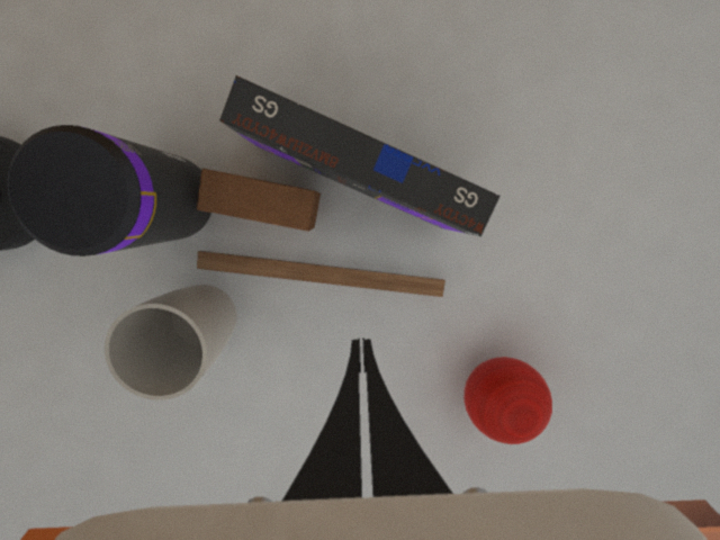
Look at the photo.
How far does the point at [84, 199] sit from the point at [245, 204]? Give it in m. 0.09 m
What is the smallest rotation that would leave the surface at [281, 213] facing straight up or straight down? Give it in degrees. 0°
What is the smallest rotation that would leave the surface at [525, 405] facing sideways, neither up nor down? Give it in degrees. 70°
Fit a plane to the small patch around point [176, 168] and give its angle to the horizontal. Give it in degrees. 90°
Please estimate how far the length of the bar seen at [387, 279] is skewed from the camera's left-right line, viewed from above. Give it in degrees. 7°
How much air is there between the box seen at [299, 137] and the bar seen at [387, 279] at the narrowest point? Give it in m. 0.04 m
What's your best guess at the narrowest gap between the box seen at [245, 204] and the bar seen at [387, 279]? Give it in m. 0.03 m
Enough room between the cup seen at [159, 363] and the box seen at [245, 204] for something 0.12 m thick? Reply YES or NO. NO
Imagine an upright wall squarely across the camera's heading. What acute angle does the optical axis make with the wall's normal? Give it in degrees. 81°
